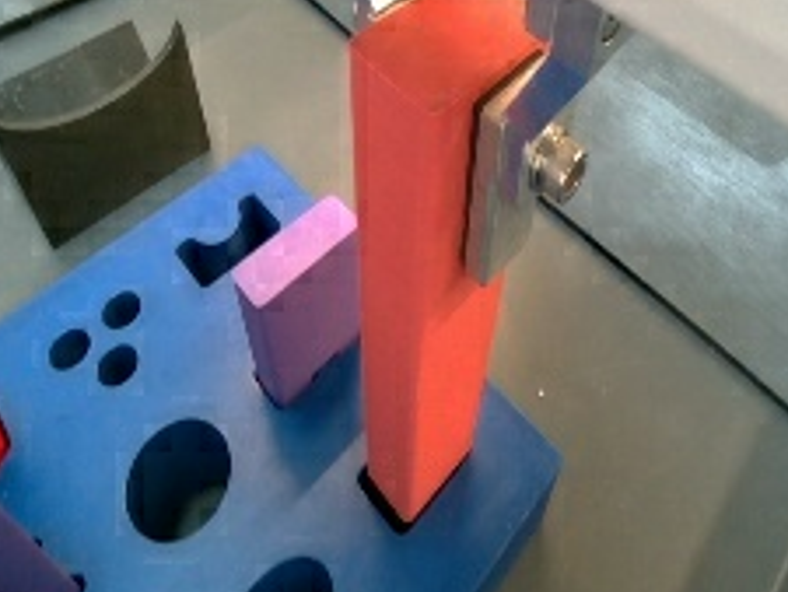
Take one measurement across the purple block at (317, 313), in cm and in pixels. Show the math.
Actual span ≈ 5.8 cm
Edge pixels: (266, 247), (346, 350)
Span in pixels = sqrt((346 - 266)^2 + (350 - 247)^2) = 130 px
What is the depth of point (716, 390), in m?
0.314
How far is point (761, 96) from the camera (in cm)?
6.4
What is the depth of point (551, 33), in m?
0.098
